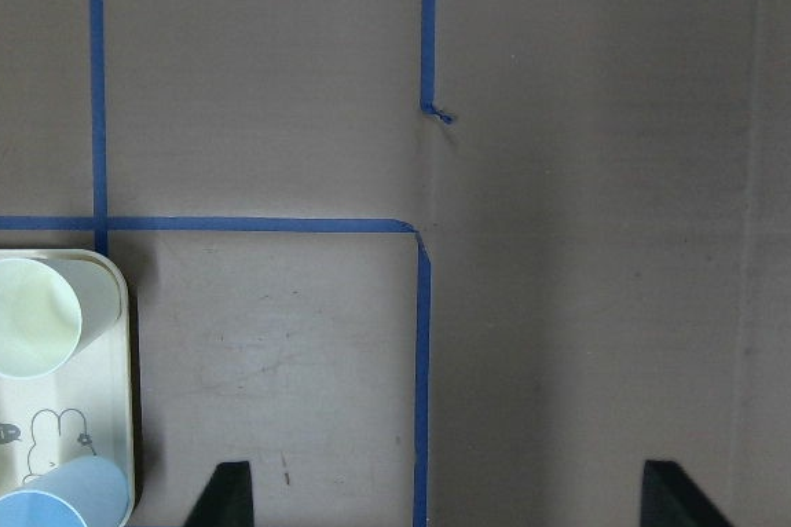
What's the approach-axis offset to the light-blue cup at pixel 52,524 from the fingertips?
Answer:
Something like 28.3 centimeters.
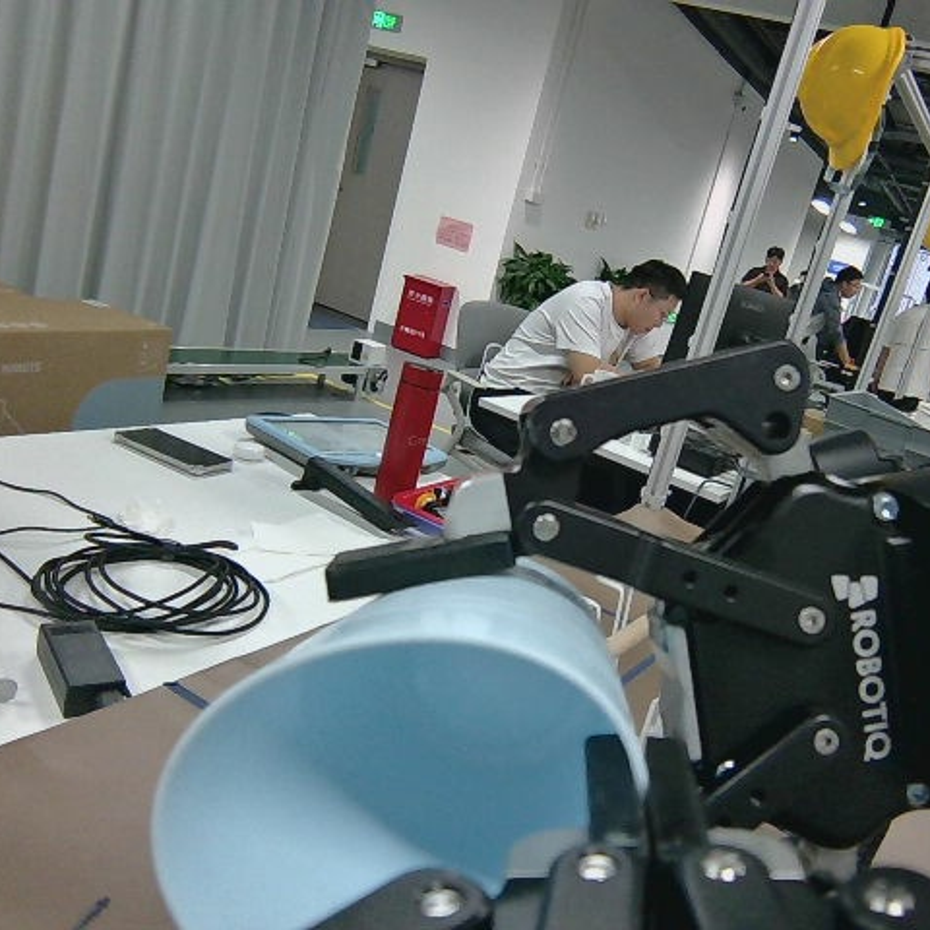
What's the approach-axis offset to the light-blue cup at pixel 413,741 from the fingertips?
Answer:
Something like 3.0 centimeters.
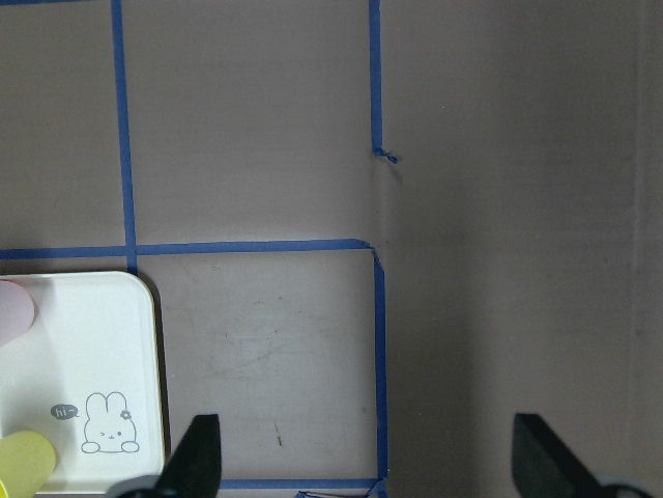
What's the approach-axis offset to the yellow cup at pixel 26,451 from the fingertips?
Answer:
Something like 26.7 centimeters.
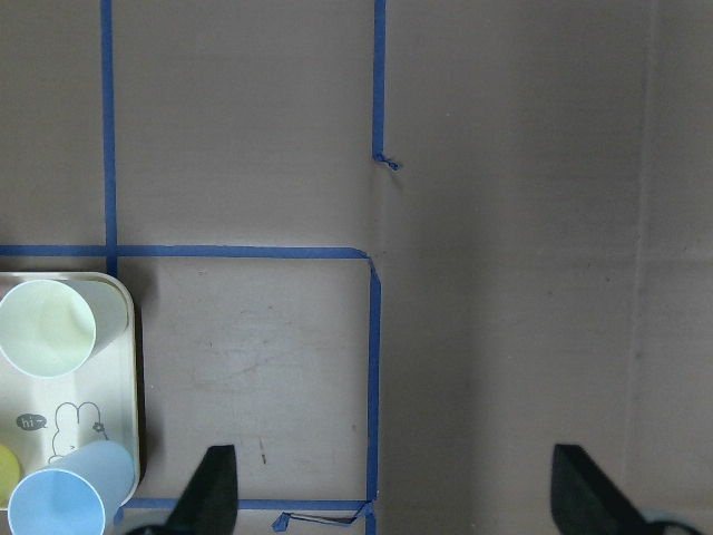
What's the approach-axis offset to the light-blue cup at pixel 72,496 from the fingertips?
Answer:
Something like 28.0 centimeters.
